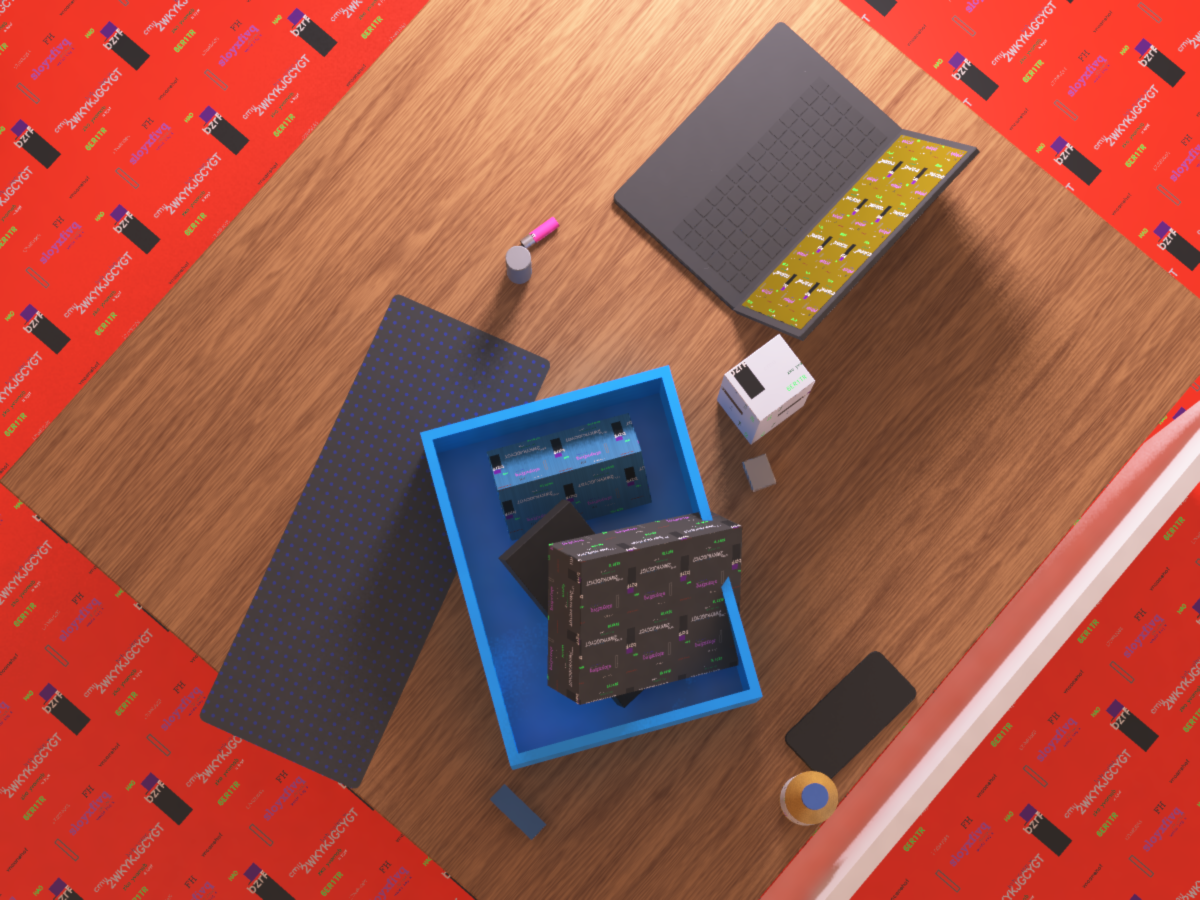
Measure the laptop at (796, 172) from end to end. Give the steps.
Actual size ≈ 30.5 cm
Opposite edges: (698, 278), (867, 97)
Size in pixels = sqrt((867 - 698)^2 + (278 - 97)^2) = 248 px
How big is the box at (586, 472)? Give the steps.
Actual size ≈ 17.3 cm
Opposite edges: (498, 496), (642, 457)
Size in pixels = sqrt((642 - 498)^2 + (496 - 457)^2) = 149 px
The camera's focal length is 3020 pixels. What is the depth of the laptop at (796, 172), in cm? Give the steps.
Depth = focal length * actual size / size in pixels = 3020 * 30.5 / 248 = 371.4 cm
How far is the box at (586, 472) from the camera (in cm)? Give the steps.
Depth = focal length * actual size / size in pixels = 3020 * 17.3 / 149 = 350.6 cm
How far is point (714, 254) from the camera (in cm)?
365.3
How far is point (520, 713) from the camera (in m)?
3.58
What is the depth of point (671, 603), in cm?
345.2
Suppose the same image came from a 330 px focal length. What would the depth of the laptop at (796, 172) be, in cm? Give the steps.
Depth = focal length * actual size / size in pixels = 330 * 30.5 / 248 = 40.6 cm
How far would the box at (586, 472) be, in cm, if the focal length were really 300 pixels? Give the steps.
Depth = focal length * actual size / size in pixels = 300 * 17.3 / 149 = 34.8 cm
